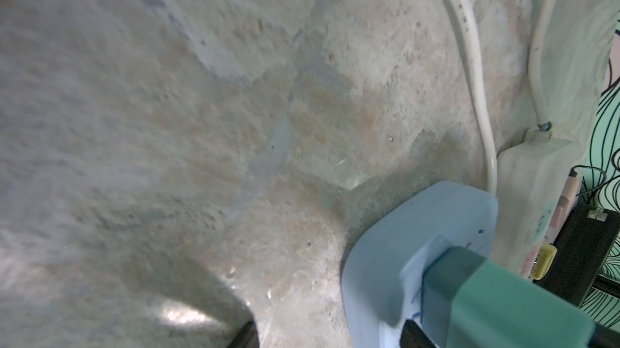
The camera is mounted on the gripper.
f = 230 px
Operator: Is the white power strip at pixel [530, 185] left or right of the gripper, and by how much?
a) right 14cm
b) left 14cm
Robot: a
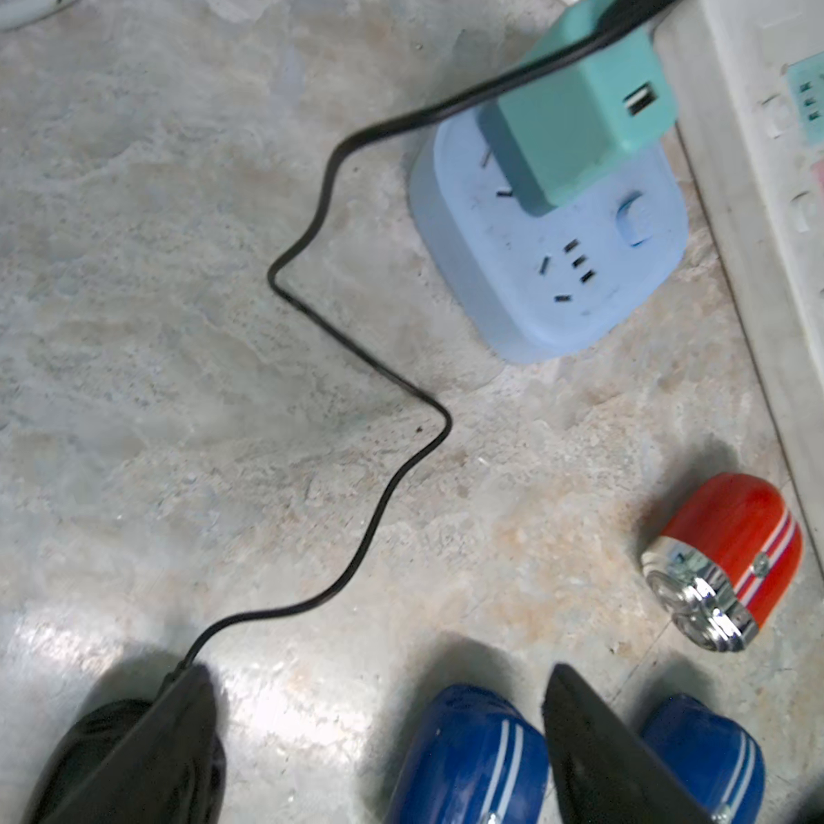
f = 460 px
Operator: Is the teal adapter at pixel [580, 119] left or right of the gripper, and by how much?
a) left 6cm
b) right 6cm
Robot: b
